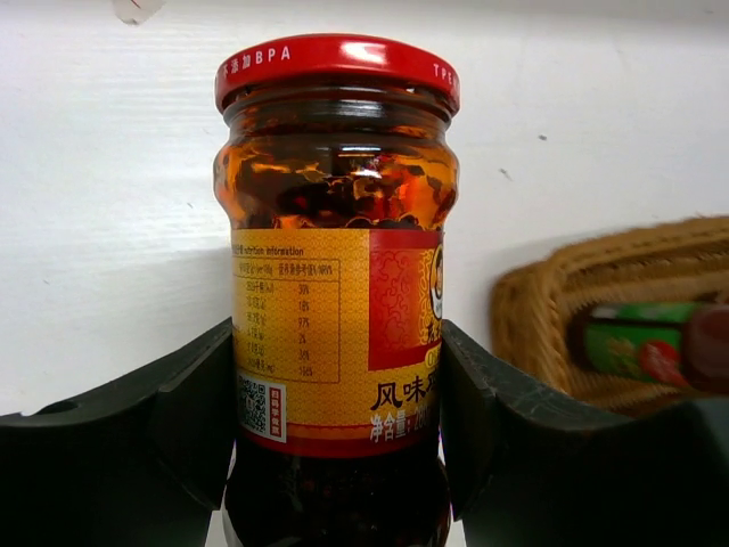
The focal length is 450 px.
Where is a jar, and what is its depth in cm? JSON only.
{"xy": [337, 165], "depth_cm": 9.5}
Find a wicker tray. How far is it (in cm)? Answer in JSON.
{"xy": [633, 274], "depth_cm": 35.2}
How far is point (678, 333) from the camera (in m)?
0.250
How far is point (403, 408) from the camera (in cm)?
10.5
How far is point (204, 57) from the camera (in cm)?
27.2
